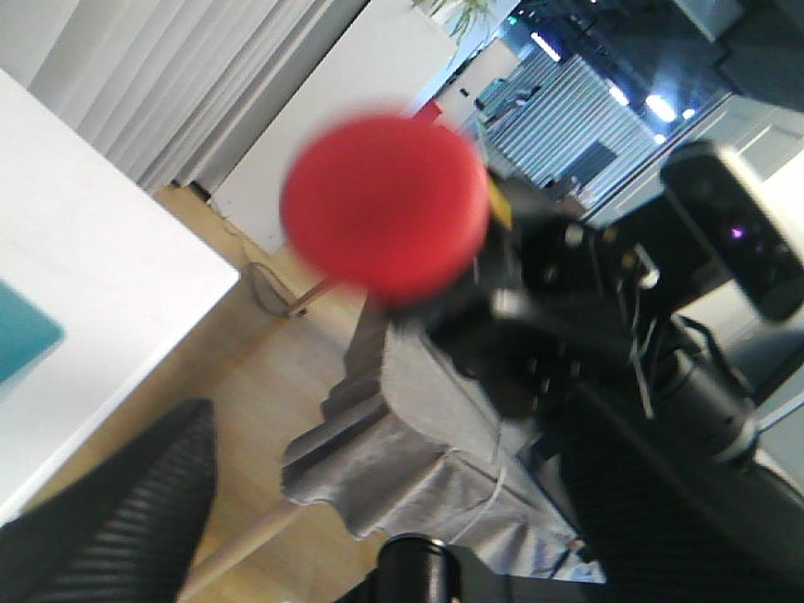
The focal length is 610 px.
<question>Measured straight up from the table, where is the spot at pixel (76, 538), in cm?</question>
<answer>About 39.9 centimetres.</answer>
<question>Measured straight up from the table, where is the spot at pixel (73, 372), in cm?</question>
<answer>About 0.0 centimetres.</answer>
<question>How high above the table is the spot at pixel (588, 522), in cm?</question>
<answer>About 43.5 centimetres.</answer>
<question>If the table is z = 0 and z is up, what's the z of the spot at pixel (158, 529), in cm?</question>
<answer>About 39.4 centimetres.</answer>
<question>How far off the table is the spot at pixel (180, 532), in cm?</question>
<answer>About 39.0 centimetres.</answer>
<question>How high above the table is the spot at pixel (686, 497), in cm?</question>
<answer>About 45.0 centimetres.</answer>
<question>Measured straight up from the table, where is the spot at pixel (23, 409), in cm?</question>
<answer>About 0.0 centimetres.</answer>
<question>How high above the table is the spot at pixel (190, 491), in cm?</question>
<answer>About 39.2 centimetres.</answer>
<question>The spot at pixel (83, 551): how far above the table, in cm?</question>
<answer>About 40.1 centimetres.</answer>
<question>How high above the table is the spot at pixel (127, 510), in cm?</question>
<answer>About 39.9 centimetres.</answer>
